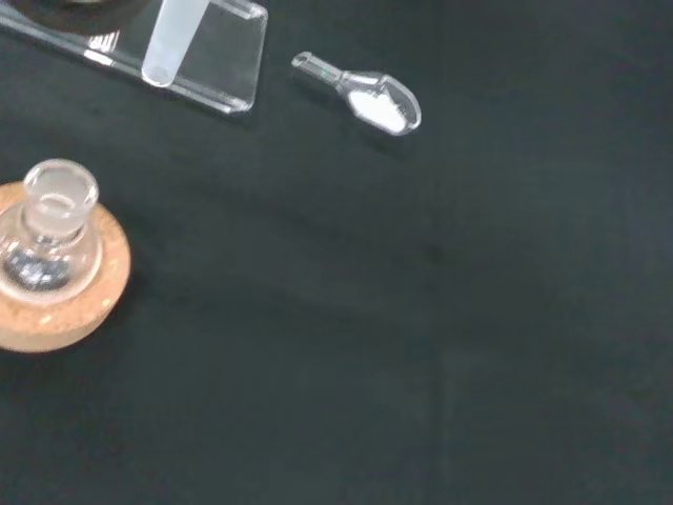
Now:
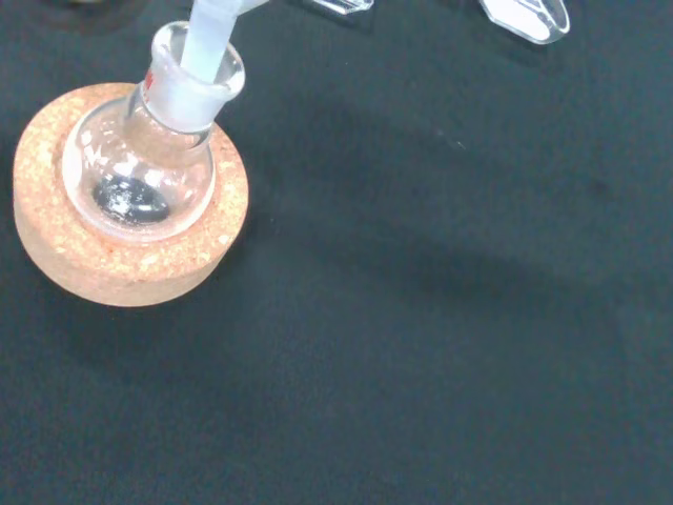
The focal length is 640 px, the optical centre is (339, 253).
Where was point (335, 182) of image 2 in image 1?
[211, 251]
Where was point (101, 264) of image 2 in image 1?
[8, 322]
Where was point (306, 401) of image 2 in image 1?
[171, 424]
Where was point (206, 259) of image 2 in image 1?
[91, 318]
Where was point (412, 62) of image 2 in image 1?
[285, 152]
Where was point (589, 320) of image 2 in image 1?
[414, 360]
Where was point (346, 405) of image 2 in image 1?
[203, 428]
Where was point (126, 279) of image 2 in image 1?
[27, 333]
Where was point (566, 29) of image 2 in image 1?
[416, 124]
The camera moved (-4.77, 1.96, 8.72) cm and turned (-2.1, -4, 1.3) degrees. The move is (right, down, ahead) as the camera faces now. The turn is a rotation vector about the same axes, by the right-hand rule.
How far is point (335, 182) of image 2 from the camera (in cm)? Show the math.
Match in image 1: (211, 251)
Lens distortion: small
Corrected for the turn = (211, 251) rotated by (2.1, 4, -1.3) degrees = (257, 230)
Disparity in x = 257 - 335 = -78 px
Pixels from centre = 257 - 339 = -82 px
Depth = (focal length × move right - pixels from centre × move ahead) / disparity = (640 × (-4.77) - (-82) × 8.72) / (-78) = (-3052.8 - (-715.04)) / (-78) = -2337.76 / (-78) = 30.0 cm
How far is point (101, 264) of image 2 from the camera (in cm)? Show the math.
Match in image 1: (8, 322)
Lens distortion: small
Corrected for the turn = (8, 322) rotated by (2.1, 4, -1.3) degrees = (65, 303)
Disparity in y = 303 - 264 = 39 px
Pixels from centre = 303 - 253 = 50 px
Depth = (focal length × move down - pixels from centre × move ahead) / disparity = (640 × 1.96 - 50 × 8.72) / 39 = (1254.4 - 436) / 39 = 818.4 / 39 = 21.0 cm
